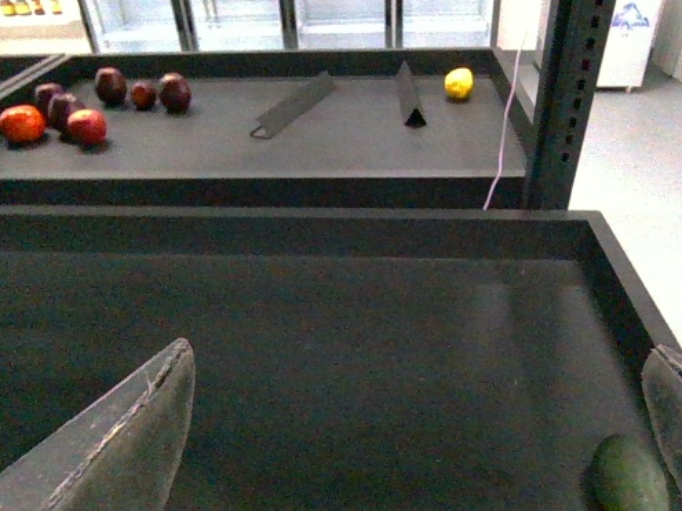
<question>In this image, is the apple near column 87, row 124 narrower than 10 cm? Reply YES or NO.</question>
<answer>YES.</answer>
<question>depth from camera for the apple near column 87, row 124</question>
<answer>Its depth is about 116.9 cm.</answer>
